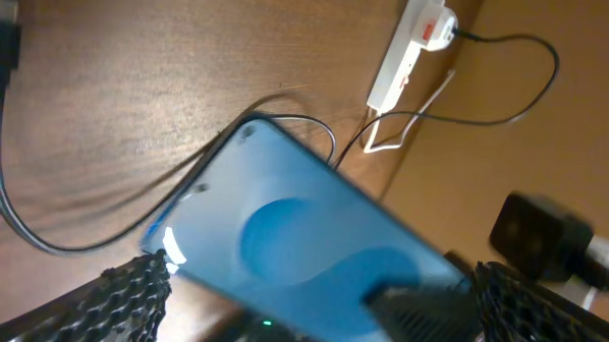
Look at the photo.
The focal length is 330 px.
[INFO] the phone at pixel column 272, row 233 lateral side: left
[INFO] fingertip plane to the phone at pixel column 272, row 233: 4 cm
